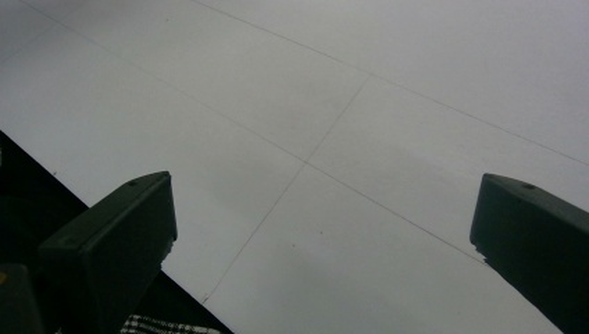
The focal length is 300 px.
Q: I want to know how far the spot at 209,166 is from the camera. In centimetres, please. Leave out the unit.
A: 21.8
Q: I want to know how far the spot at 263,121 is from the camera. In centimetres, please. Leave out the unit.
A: 23.0
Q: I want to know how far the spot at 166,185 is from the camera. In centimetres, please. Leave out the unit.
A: 8.4
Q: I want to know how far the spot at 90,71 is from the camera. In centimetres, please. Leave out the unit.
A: 27.1
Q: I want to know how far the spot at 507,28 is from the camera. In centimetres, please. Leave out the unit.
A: 24.7
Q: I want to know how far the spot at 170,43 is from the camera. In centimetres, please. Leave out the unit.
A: 27.7
